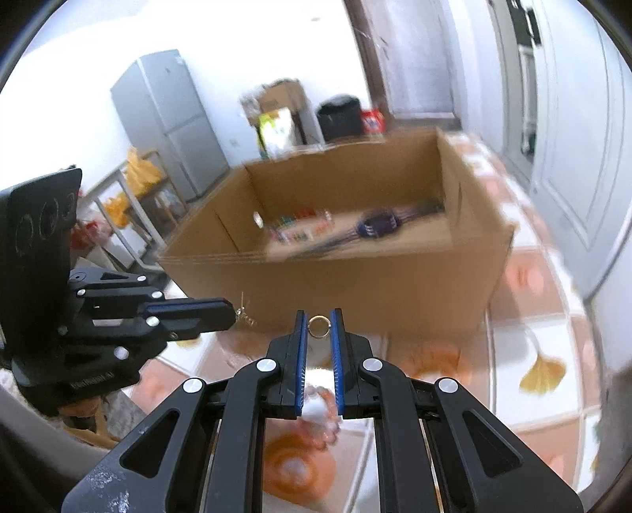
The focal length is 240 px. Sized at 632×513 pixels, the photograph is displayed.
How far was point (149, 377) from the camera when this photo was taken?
21.7cm

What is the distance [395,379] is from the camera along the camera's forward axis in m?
0.070

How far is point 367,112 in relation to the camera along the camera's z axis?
5.472ft

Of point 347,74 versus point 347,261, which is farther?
point 347,74

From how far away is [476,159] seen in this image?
37.2cm

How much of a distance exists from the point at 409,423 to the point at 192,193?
2.286m

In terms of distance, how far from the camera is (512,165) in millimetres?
1102

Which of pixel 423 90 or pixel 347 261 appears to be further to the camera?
pixel 423 90

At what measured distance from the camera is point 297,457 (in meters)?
0.138

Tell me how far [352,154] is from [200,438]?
0.329m

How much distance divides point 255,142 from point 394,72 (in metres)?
1.715

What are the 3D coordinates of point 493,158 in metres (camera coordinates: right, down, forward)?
(0.334, -0.199, 0.359)

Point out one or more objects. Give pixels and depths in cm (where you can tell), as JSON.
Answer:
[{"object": "thin gold ring", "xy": [319, 326]}, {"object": "black bin", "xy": [340, 114], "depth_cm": 150.4}, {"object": "pink bead bracelet", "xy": [322, 410]}, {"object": "table", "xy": [533, 347]}, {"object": "fridge", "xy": [170, 118], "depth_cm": 151.7}]

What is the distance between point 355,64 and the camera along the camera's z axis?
147.3cm

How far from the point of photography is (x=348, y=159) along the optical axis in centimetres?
31.0

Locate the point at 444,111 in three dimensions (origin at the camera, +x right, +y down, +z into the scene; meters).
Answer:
(1.411, -1.710, 2.166)

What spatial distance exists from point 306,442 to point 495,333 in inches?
6.97

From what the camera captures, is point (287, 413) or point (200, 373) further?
point (200, 373)
